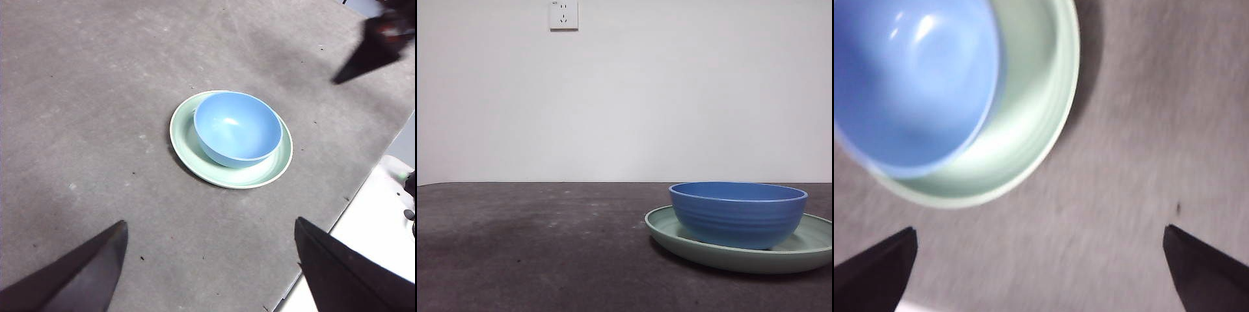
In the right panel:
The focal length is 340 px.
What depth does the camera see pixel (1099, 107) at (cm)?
About 24.3 cm

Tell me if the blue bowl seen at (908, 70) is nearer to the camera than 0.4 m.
Yes

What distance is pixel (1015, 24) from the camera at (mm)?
About 256 mm

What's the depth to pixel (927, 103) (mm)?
About 276 mm

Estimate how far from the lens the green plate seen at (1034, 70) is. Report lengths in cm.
About 25.4 cm

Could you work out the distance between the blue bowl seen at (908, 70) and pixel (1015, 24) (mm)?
About 97 mm

